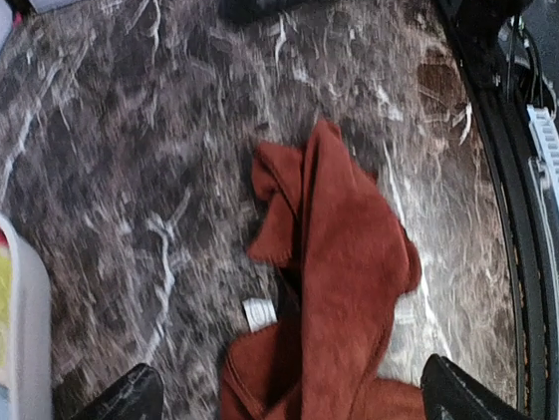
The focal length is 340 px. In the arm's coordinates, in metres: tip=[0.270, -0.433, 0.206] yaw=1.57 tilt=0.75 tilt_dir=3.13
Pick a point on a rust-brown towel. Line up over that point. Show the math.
Rust-brown towel: at (317, 214)
Where the gripper would land: (290, 341)
Error right in the picture ≈ 0.022 m
Error up in the picture ≈ 0.097 m
Picture right, in the arm's axes = (cos(yaw), sin(yaw)) = (cos(1.57), sin(1.57)) = (0.001, 1.000)
Picture up, in the arm's axes = (-sin(yaw), cos(yaw)) = (-1.000, 0.001)
Move = error right × picture right + error up × picture up = 0.022 × (0.001, 1.000) + 0.097 × (-1.000, 0.001) = (-0.097, 0.022) m
Goal = tip + move = (0.270, -0.433) + (-0.097, 0.022) = (0.173, -0.411) m
Length of the move = √((-0.097)² + 0.022²) = 0.099 m
Lined up to begin with (within 0.02 m)? 0.099 ≥ 0.02, so no
